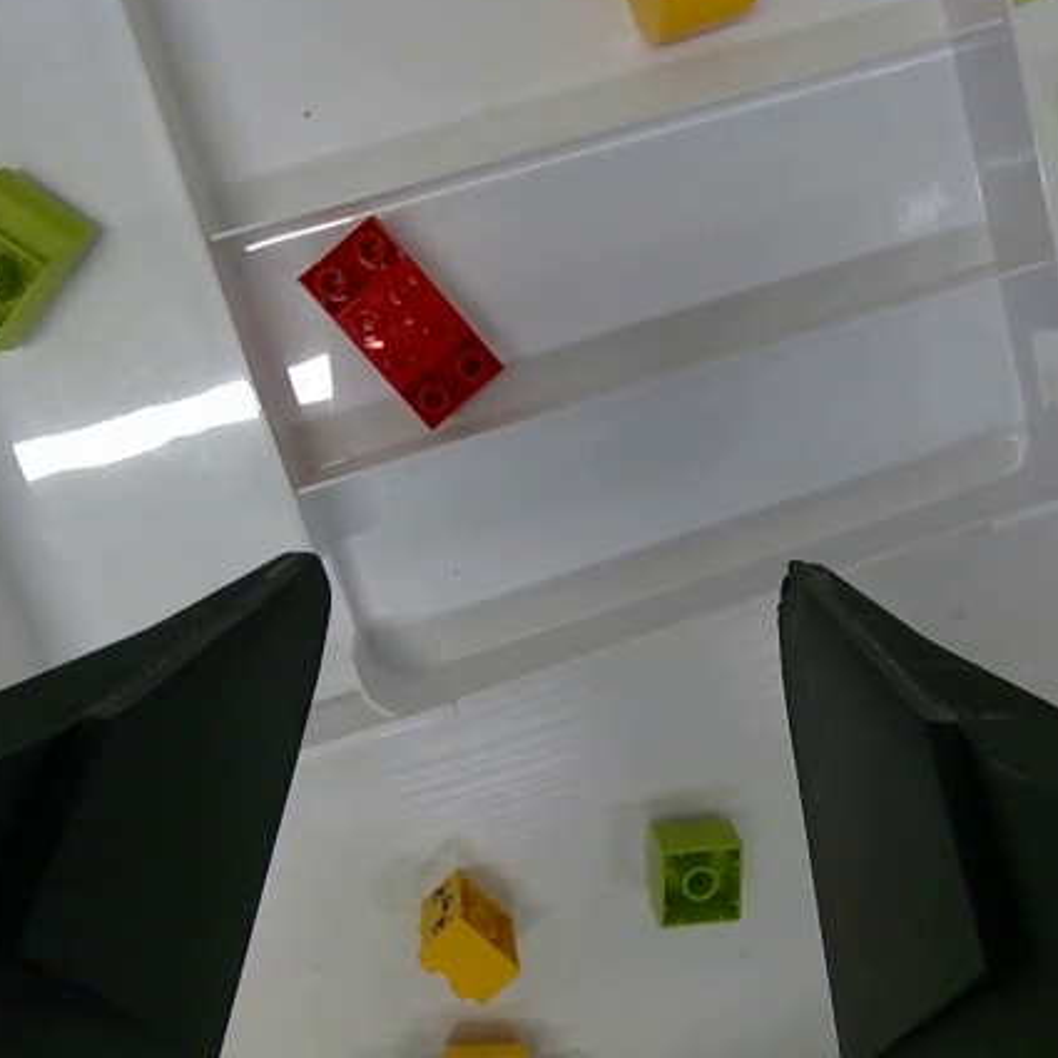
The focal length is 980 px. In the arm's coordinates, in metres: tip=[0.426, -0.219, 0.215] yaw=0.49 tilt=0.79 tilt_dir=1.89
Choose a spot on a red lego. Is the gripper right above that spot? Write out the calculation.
Red lego: at (372, 287)
Where the gripper would land: (469, 455)
Offset right in the image ≈ -0.032 m
Offset up in the image ≈ 0.055 m
Image right, in the arm's axes = (cos(yaw), sin(yaw)) = (cos(0.49), sin(0.49)) = (0.882, 0.471)
Image up, in the arm's axes = (-sin(yaw), cos(yaw)) = (-0.471, 0.882)
Move = offset right · image right + offset up · image up = -0.032 · (0.882, 0.471) + 0.055 · (-0.471, 0.882) = (-0.054, 0.033) m
Target = tip + move = (0.426, -0.219) + (-0.054, 0.033) = (0.372, -0.186) m
Distance to move = √((-0.054)² + 0.033²) = 0.063 m
Lined up (within 0.02 m)? 0.063 ≥ 0.02, so no
